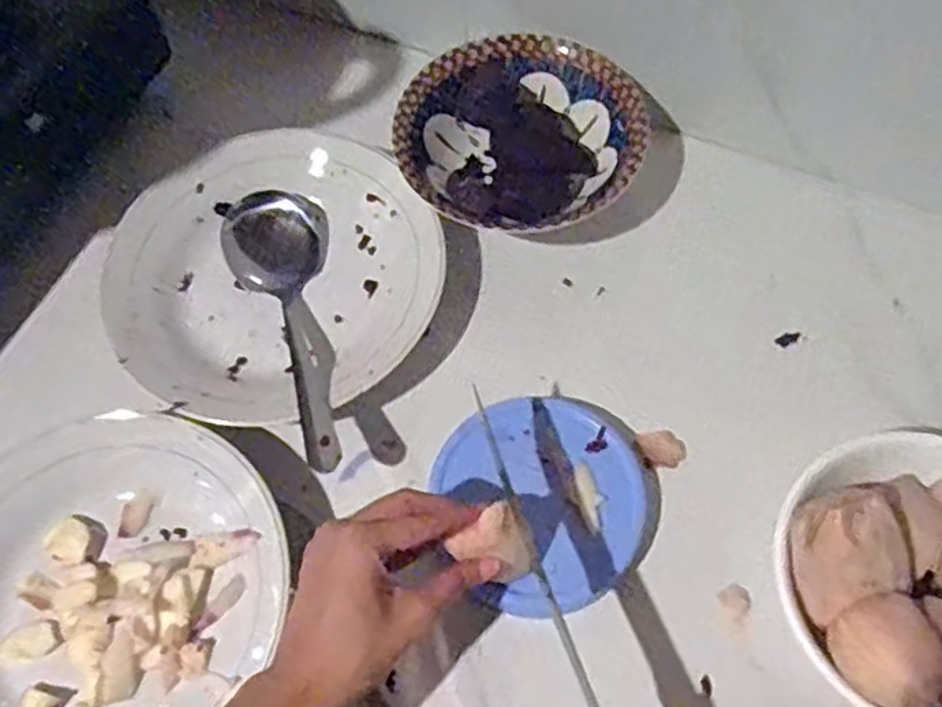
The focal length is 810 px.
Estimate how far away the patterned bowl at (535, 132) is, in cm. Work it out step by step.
Edges: (391, 132), (650, 132)
Real size ≈ 18.7 cm
Size in the image = 650 − 391 = 259 px
Distance = focal length × real size / size in the image = 810 × 18.7 / 259 = 58.5 cm
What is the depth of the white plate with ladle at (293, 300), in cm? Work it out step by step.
Edges: (361, 143), (181, 415)
Real size ≈ 22.4 cm
Size in the image = √((361 − 181)² + (415 − 143)²) = 326 px
Distance = focal length × real size / size in the image = 810 × 22.4 / 326 = 55.7 cm
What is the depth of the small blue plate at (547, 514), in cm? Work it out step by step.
Edges: (428, 490), (658, 491)
Real size ≈ 13.8 cm
Size in the image = √((658 − 428)² + (491 − 490)²) = 230 px
Distance = focal length × real size / size in the image = 810 × 13.8 / 230 = 48.6 cm
